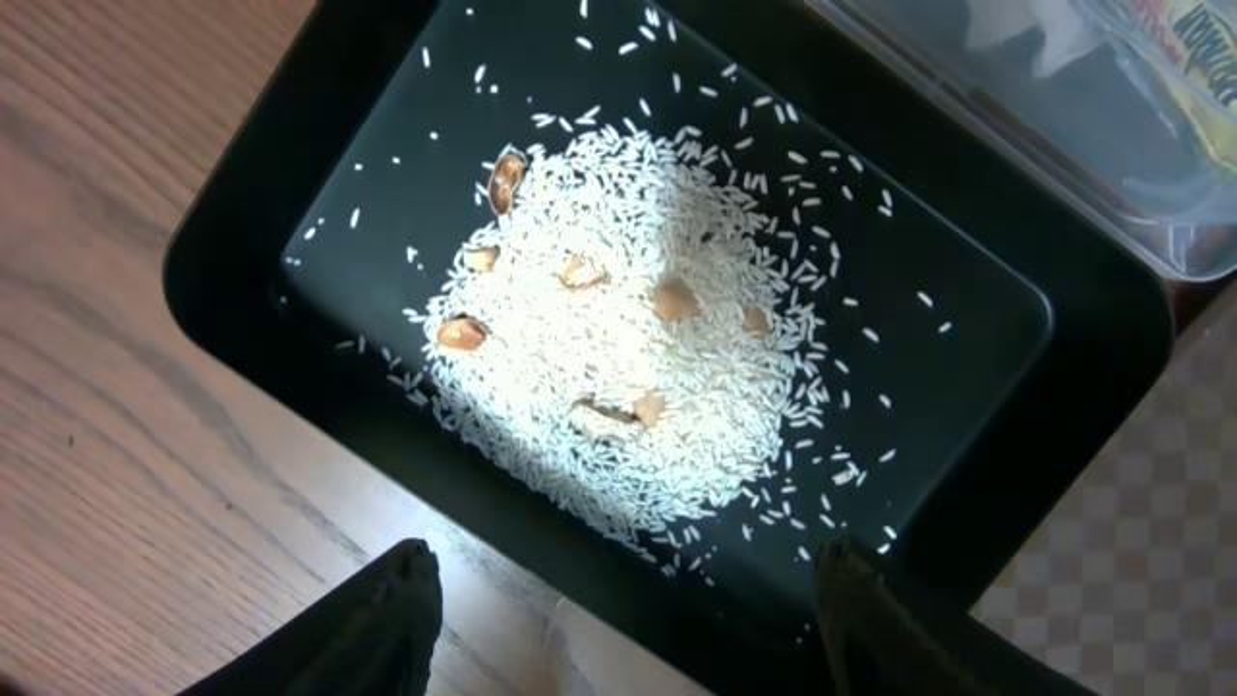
What does the white rice scraps located at (638, 368) measure across? No need to be exact. -> The white rice scraps located at (638, 368) are roughly 0.14 m across.
need distance the black tray located at (1046, 405) to the white rice scraps located at (638, 368)
No need to be exact. -> distance from the black tray located at (1046, 405) to the white rice scraps located at (638, 368) is roughly 0.14 m
please estimate depth for the white rice scraps located at (638, 368)
No need to be exact. -> The image puts the white rice scraps located at (638, 368) at a depth of 0.23 m.
